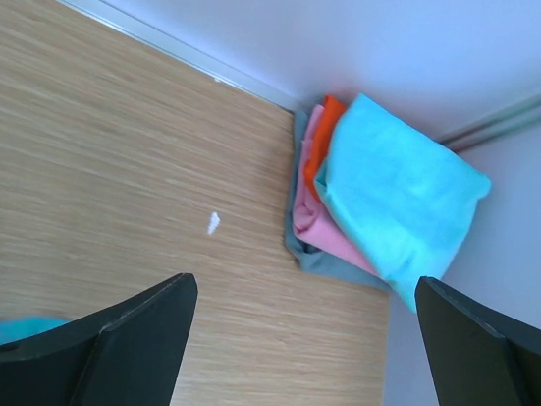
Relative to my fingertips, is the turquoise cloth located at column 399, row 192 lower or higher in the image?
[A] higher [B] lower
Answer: A
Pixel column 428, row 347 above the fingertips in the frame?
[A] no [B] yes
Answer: A
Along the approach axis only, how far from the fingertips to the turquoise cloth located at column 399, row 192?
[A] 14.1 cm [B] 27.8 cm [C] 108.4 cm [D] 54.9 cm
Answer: B
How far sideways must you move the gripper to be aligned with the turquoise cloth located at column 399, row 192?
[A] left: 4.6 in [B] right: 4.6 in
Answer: B
